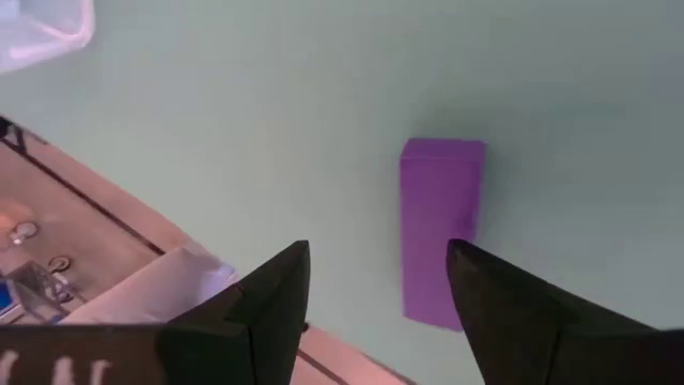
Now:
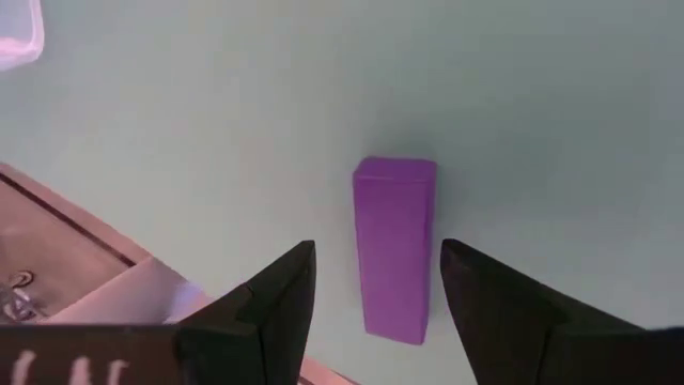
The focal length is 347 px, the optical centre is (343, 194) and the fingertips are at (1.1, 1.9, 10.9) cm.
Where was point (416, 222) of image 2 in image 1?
[462, 204]
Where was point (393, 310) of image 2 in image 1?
[436, 294]
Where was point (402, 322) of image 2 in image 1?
[440, 307]
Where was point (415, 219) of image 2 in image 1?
[461, 201]
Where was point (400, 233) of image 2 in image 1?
[448, 215]
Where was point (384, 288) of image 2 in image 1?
[428, 270]
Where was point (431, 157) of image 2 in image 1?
[480, 138]
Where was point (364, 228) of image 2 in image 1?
[407, 210]
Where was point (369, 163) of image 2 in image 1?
[415, 143]
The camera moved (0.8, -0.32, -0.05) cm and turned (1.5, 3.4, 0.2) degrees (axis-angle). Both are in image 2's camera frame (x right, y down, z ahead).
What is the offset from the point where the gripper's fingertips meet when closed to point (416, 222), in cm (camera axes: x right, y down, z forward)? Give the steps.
Same point in image 1: (462, 204)
Lens distortion: small
Without the rotation = (462, 204) rotated by (-1.5, -3.4, -0.2) degrees = (440, 212)
Disparity in x = 440 - 416 = 24 px
Pixels from centre = 440 - 343 = 97 px
Depth = (focal length × move right - pixels from centre × move ahead) / disparity = (347 × 0.8 - 97 × (-0.05)) / 24 = (277.6 - (-4.85)) / 24 = 282.45 / 24 = 11.8 cm
Right of the camera = (x - centre x) × depth / focal length = (416 - 343) × 11.8 / 347 = 2.5 cm
Down from the camera = (y - centre y) × depth / focal length = (222 - 194) × 11.8 / 347 = 1.0 cm
Offset = (right, down, depth) - fingertips = (2.5, 1.0, 11.8) - (1.1, 1.9, 10.9) = (1.4, -0.9, 0.9) cm
Between the fingers? maybe
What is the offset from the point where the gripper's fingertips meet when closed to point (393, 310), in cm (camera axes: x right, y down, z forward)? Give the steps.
Same point in image 1: (436, 294)
Lens distortion: small
Without the rotation = (436, 294) rotated by (-1.5, -3.4, -0.2) degrees = (415, 302)
Disparity in x = 415 - 393 = 22 px
Pixels from centre = 415 - 343 = 72 px
Depth = (focal length × move right - pixels from centre × move ahead) / disparity = (347 × 0.8 - 72 × (-0.05)) / 22 = (277.6 - (-3.6)) / 22 = 281.2 / 22 = 12.8 cm
Right of the camera = (x - centre x) × depth / focal length = (393 - 343) × 12.8 / 347 = 1.8 cm
Down from the camera = (y - centre y) × depth / focal length = (310 - 194) × 12.8 / 347 = 4.3 cm
Offset = (right, down, depth) - fingertips = (1.8, 4.3, 12.8) - (1.1, 1.9, 10.9) = (0.7, 2.4, 1.9) cm
Between the fingers? no
